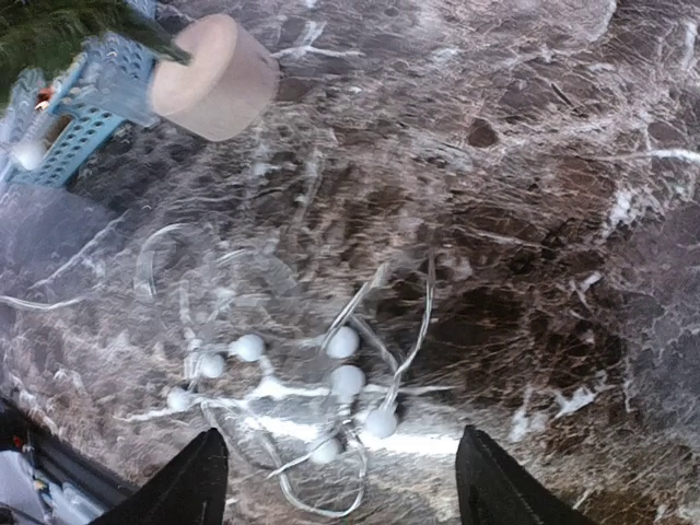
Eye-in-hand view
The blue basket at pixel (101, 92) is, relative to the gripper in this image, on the left.
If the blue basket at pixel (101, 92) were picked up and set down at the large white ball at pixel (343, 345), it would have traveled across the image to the right.
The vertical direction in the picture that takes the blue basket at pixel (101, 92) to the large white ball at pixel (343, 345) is down.
